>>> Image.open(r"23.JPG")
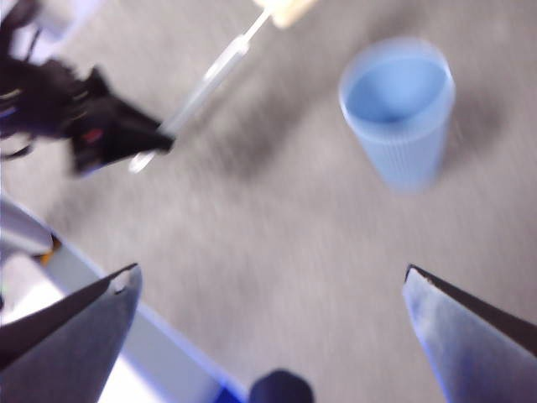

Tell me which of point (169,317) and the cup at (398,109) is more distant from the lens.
Point (169,317)
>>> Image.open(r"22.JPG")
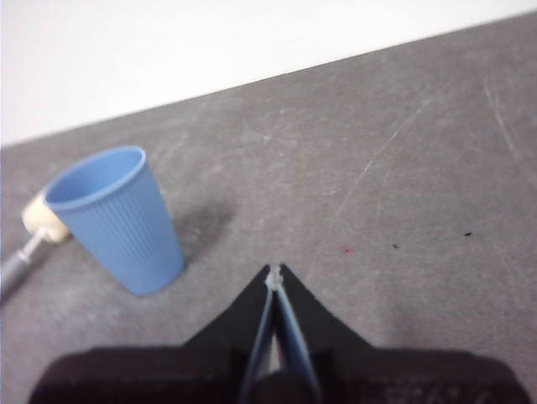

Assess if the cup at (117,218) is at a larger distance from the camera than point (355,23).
No
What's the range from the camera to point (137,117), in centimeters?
76.4 centimeters
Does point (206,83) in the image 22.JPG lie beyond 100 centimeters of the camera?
No
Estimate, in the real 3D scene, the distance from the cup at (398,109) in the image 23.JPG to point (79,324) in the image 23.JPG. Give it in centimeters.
30.4 centimeters
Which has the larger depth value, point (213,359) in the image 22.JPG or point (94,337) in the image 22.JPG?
Point (94,337) in the image 22.JPG
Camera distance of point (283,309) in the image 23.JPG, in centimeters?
35.8 centimeters
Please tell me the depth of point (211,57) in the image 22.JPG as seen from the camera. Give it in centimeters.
71.8 centimeters
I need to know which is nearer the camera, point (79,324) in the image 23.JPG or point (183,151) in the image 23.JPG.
Point (79,324) in the image 23.JPG
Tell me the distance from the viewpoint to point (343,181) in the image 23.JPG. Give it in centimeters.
39.4 centimeters
